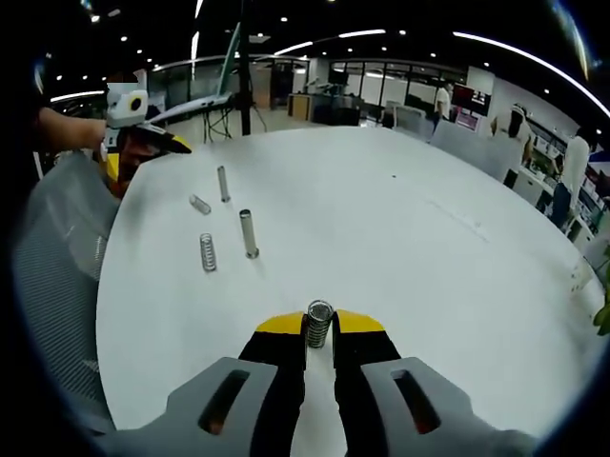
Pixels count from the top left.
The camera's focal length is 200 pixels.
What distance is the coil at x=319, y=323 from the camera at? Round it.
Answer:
11 cm
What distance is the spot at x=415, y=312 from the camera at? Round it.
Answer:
17 cm
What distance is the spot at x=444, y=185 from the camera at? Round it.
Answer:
45 cm
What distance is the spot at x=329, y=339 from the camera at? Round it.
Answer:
15 cm
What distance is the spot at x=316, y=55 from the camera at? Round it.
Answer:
456 cm
